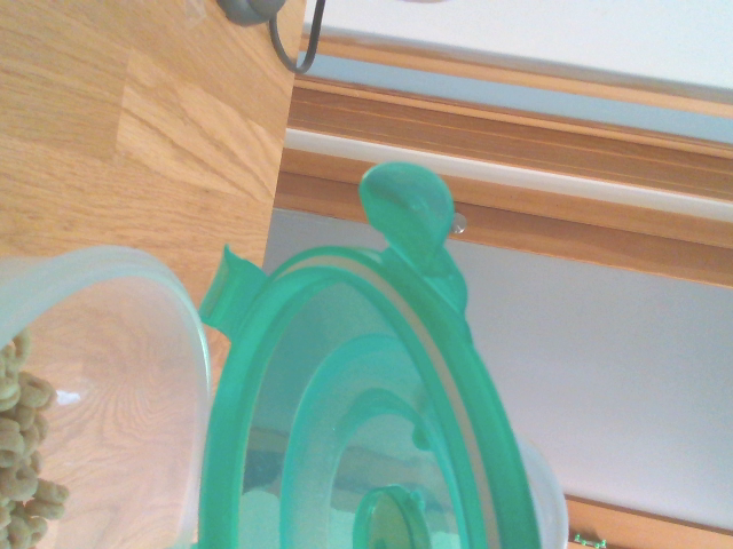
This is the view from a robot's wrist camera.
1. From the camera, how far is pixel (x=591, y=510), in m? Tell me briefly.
The depth is 2.0 m.
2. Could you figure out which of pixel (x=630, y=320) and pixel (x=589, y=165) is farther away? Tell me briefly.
Pixel (x=630, y=320) lies farther out.
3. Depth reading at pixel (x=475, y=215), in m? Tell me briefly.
It's roughly 2.0 m from the lens.
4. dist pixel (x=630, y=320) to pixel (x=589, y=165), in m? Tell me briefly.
I get 0.5 m.
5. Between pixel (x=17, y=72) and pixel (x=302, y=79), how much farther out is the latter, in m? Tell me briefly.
It's 1.3 m farther away.
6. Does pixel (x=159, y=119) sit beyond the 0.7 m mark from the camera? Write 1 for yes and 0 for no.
0
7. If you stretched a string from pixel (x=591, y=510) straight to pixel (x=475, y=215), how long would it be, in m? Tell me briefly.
roughly 0.9 m
